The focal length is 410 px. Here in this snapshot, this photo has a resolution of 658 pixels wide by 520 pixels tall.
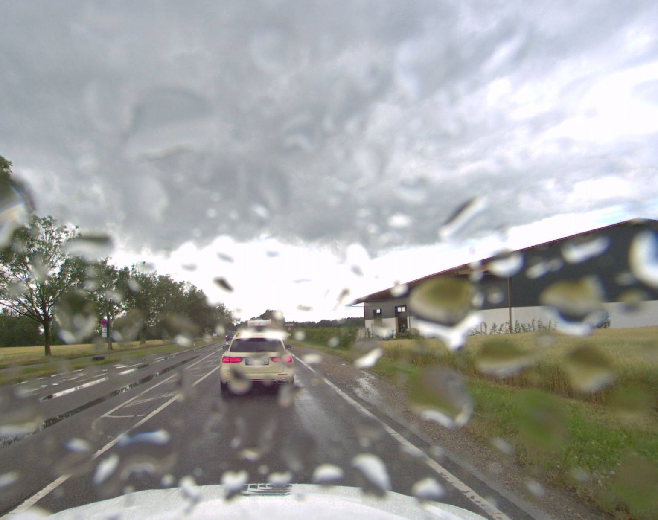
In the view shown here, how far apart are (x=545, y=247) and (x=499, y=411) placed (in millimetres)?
40947

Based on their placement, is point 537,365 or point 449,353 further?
point 449,353

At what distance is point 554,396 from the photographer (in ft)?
34.2

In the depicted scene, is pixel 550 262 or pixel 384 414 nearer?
pixel 384 414

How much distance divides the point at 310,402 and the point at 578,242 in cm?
4298

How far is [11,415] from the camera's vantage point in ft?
23.1

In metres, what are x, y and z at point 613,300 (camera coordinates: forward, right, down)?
(44.12, 25.86, 4.17)

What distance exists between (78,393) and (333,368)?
9536 millimetres

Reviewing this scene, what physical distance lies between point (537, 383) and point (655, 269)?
41577 millimetres

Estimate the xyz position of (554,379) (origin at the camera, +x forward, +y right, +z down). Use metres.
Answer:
(11.15, 5.47, 2.99)

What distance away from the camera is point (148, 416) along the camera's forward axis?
21.7 ft

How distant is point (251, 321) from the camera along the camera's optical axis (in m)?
38.6

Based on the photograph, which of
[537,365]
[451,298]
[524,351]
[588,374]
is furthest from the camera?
[451,298]

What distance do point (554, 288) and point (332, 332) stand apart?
69.4 feet

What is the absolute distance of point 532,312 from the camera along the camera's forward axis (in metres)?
42.7

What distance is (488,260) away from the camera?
4255cm

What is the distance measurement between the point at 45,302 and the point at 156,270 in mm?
27219

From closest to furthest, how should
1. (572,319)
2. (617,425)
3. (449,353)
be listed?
(617,425) < (449,353) < (572,319)

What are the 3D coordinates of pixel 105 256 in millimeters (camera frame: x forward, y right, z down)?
(45779, -26521, -629)

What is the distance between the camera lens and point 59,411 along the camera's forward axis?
24.1 ft

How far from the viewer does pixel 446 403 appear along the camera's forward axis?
26.2 feet

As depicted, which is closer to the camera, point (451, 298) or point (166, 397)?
point (166, 397)

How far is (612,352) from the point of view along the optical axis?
12330 millimetres
